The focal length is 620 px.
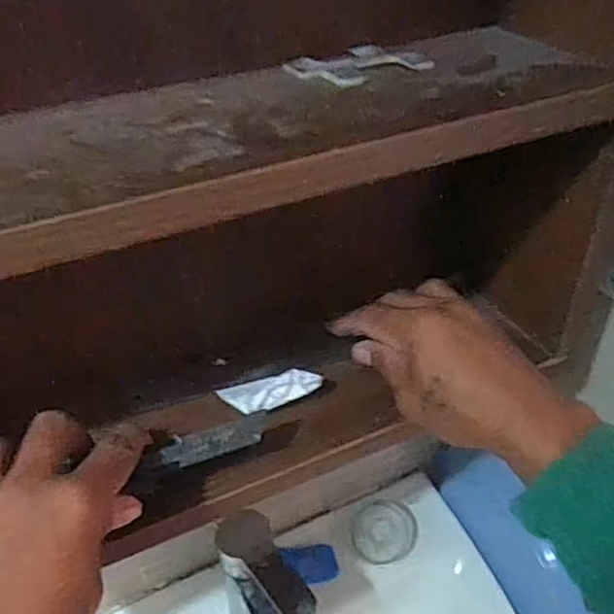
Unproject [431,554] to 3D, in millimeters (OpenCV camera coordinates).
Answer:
(140, 278, 697)

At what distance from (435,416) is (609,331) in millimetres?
239

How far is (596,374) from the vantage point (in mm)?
542

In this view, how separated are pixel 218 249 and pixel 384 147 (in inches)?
8.13

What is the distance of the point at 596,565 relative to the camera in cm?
32.2

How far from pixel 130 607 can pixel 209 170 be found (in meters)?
0.53

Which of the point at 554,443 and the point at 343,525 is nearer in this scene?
the point at 554,443

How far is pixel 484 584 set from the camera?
0.66 metres

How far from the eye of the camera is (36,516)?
268mm

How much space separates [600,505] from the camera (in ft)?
1.06

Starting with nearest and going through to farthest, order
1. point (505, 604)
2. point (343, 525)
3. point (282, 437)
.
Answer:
point (282, 437) → point (505, 604) → point (343, 525)

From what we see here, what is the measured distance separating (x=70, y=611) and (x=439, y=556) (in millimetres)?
514

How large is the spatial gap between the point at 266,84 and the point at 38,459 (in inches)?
8.91

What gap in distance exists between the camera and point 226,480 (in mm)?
394

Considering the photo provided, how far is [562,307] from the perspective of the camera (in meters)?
0.43

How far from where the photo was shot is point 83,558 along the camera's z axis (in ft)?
0.90

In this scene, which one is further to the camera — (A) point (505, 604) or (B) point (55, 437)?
(A) point (505, 604)

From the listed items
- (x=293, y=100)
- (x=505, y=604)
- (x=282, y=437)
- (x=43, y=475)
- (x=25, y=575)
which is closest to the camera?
(x=25, y=575)

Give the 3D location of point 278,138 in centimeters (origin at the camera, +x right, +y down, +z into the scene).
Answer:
(-1.3, -7.7, 28.5)

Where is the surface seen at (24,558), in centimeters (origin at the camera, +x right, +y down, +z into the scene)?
(-11.6, 10.4, 25.6)

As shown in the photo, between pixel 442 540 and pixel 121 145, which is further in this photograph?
pixel 442 540

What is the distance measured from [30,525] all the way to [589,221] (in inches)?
14.16

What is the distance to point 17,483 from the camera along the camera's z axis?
28.1cm
